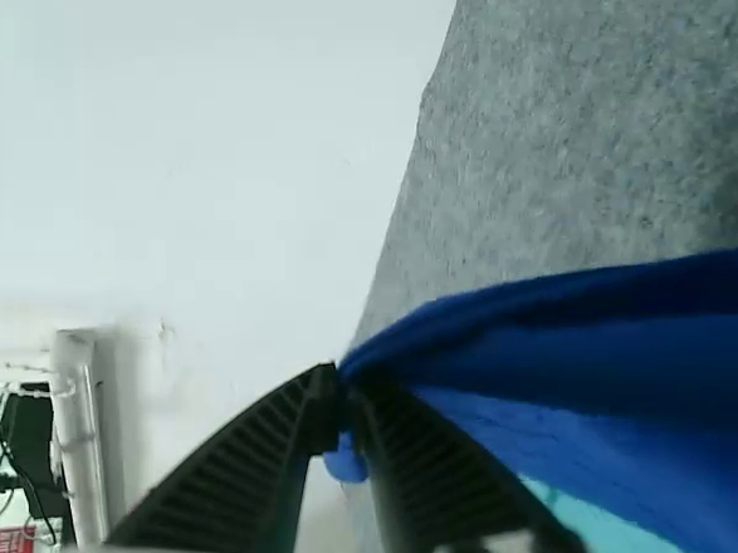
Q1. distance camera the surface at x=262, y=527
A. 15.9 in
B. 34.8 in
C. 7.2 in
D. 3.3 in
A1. D

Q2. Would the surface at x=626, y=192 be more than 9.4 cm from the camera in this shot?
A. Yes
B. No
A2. A

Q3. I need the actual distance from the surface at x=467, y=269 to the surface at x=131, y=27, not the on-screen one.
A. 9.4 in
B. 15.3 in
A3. A

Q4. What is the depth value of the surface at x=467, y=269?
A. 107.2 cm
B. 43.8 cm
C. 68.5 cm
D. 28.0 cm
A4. D

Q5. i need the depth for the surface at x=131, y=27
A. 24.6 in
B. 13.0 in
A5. B

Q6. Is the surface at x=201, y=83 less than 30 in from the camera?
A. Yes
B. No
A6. A

